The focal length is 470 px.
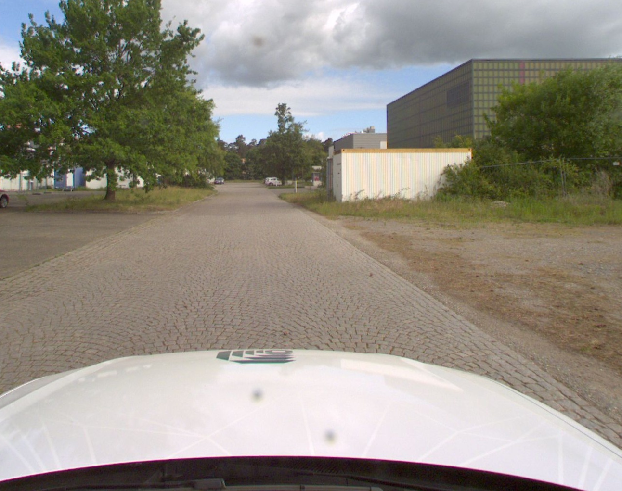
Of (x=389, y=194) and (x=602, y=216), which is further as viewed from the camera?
(x=389, y=194)

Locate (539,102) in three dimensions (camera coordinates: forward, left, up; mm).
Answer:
(24138, -11163, 7106)

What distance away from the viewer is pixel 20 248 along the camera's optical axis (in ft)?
31.2

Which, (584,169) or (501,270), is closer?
(501,270)

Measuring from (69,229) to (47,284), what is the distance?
316 inches

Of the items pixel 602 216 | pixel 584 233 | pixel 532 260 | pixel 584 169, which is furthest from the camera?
pixel 584 169

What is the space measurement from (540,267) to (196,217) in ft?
44.3

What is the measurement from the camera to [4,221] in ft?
53.1

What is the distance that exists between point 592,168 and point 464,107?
15.7m

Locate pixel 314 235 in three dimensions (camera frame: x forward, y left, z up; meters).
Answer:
(12.52, -0.01, 0.30)

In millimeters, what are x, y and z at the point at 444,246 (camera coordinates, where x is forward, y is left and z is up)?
(10695, -2773, 35)

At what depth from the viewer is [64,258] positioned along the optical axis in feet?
28.8

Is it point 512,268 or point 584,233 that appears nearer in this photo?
point 512,268

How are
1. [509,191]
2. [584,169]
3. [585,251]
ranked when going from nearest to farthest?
[585,251] < [509,191] < [584,169]

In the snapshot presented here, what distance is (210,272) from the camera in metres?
7.58

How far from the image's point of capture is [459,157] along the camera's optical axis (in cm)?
2253

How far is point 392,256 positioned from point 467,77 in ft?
108

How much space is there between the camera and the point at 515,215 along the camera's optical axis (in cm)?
1767

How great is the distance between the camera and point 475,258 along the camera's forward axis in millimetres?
9261

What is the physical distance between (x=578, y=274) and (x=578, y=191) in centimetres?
1572

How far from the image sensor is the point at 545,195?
69.0 ft

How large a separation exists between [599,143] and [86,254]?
845 inches

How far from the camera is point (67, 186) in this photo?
52455 millimetres
